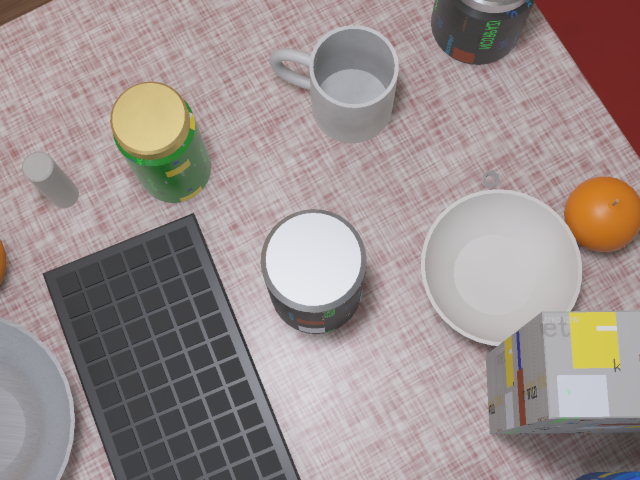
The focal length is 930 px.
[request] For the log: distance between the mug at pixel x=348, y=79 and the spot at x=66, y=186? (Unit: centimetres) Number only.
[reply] 25.0
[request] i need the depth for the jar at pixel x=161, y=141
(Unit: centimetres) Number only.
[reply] 65.9
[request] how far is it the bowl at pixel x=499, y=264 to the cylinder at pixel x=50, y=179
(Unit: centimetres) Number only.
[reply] 35.8
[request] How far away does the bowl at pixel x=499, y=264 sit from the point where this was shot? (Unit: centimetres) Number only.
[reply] 75.3
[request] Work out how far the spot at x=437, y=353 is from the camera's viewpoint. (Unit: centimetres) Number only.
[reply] 74.0
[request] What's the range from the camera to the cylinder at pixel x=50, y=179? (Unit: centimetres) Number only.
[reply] 70.8
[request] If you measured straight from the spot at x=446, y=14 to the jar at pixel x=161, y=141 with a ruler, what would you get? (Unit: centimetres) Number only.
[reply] 25.4
